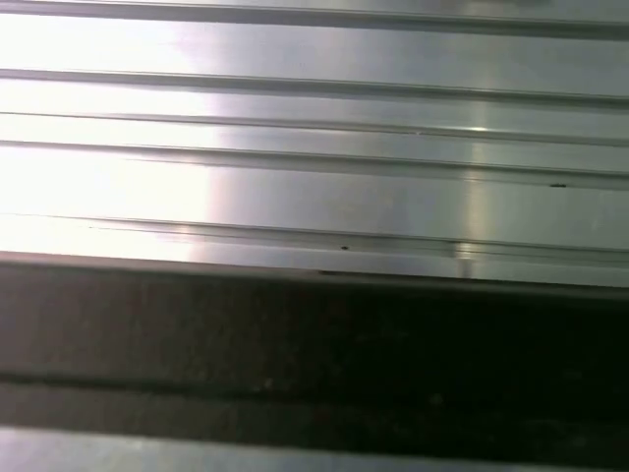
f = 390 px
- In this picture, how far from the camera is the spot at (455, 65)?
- about 20.2 cm
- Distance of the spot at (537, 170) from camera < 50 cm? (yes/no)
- yes
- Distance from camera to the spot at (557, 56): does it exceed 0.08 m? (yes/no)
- yes
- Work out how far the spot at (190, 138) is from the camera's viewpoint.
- about 20.9 cm
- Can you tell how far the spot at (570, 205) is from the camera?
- about 19.9 cm
